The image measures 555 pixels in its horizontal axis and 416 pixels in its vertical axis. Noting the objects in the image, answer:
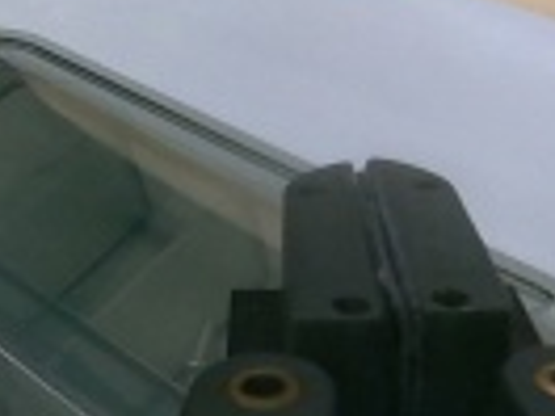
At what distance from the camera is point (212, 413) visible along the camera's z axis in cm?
6.7

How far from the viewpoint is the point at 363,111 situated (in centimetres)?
30.7

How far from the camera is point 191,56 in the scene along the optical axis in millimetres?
340

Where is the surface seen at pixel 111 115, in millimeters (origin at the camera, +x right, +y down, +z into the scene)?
(-44, -25, 242)

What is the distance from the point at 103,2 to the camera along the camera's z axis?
0.374 m

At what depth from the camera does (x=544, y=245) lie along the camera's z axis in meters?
0.257

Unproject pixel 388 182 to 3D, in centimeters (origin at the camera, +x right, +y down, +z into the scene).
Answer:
(1.4, -0.3, 11.2)

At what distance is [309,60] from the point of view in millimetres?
328

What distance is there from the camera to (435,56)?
321mm

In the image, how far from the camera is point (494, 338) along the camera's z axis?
0.080m

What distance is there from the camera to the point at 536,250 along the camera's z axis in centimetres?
25.6

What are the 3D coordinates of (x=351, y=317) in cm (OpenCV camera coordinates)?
(0.6, 0.9, 7.9)
